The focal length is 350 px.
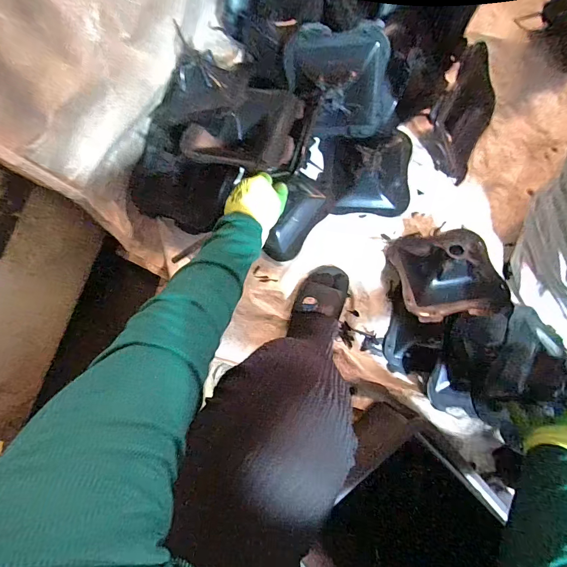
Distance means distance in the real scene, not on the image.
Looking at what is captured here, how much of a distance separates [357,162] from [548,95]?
423mm

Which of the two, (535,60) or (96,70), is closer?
(96,70)

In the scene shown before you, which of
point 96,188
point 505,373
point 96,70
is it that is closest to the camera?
point 96,70

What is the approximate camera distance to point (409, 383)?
686 mm

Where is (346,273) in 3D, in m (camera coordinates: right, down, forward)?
(0.131, -0.020, 0.722)

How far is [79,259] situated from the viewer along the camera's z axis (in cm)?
64.0

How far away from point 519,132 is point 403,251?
1.149ft

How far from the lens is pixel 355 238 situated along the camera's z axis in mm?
731

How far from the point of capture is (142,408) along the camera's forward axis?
0.821 ft

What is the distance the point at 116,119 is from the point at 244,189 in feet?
0.774

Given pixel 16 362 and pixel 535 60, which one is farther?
pixel 535 60

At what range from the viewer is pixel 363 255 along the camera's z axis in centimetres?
72.4

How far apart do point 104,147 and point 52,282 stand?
0.813ft

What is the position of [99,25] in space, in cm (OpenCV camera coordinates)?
(-25.9, -36.2, 49.2)

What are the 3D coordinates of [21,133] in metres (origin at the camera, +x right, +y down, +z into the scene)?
(-0.337, -0.193, 0.451)

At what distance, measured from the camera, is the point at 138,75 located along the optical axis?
21.55 inches

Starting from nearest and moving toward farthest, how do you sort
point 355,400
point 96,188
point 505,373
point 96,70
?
point 96,70
point 505,373
point 96,188
point 355,400

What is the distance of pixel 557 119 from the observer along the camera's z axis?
2.342 ft

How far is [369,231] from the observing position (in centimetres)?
72.9

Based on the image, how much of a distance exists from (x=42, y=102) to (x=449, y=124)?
2.301ft

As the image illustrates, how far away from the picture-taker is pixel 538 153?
0.712 meters

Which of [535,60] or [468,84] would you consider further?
[535,60]

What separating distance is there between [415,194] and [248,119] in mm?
369
